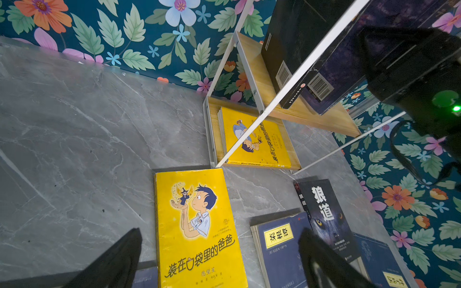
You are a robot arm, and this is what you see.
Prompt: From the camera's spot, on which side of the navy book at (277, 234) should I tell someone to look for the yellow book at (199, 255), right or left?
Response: left

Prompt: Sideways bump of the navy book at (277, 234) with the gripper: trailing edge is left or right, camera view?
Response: left

